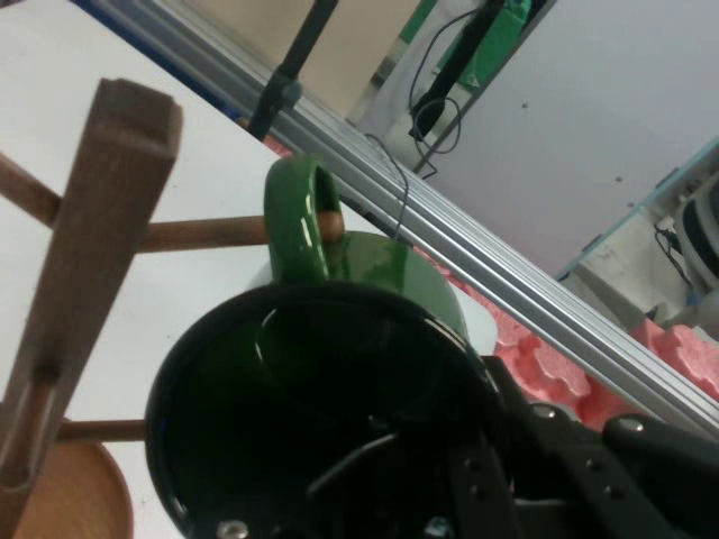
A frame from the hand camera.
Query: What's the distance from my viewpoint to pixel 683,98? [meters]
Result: 0.988m
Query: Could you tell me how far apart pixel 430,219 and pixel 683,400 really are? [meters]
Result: 0.478m
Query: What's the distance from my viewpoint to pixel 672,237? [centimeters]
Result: 310.0cm
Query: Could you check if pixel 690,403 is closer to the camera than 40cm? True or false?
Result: false
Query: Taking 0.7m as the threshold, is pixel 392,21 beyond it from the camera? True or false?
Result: true
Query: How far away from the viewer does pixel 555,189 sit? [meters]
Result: 1.118m
